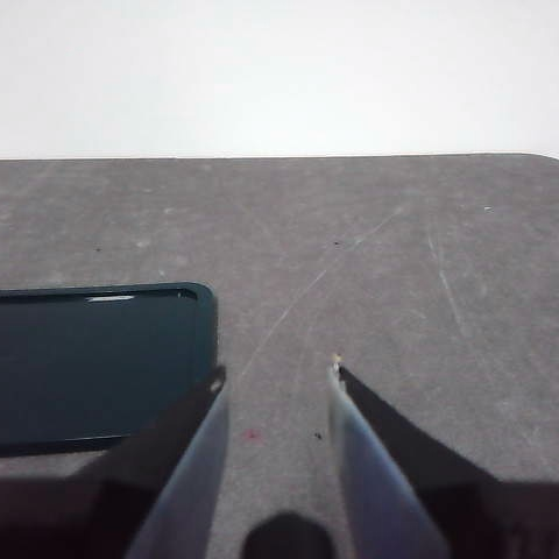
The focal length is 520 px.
(1) How far does the TCP still need to travel forward to reach the level of the dark tray at (48, 368)? [cm] Number only.
Solution: 18.9
(2) The gripper needs to line up with the dark tray at (48, 368); what side-to-side move does that take? [cm] Number only. Positive means left.
Solution: +14.8
